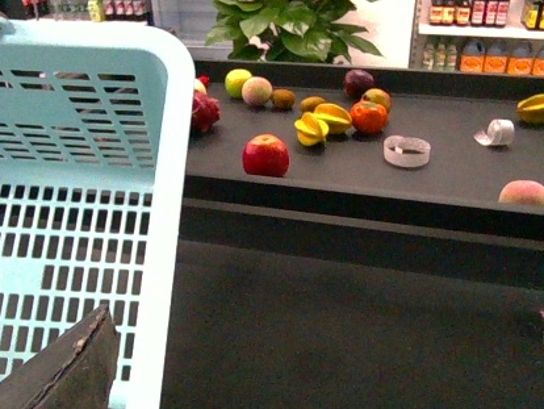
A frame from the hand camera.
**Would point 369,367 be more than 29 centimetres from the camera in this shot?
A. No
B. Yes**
B.

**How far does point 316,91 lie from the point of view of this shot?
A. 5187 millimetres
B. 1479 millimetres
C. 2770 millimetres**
B.

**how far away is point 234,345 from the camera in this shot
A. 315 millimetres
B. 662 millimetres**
B.

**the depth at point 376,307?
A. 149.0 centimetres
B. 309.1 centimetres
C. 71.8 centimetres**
C.

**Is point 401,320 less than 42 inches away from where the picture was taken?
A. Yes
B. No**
A.

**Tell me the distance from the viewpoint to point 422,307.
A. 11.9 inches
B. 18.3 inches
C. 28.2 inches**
C.

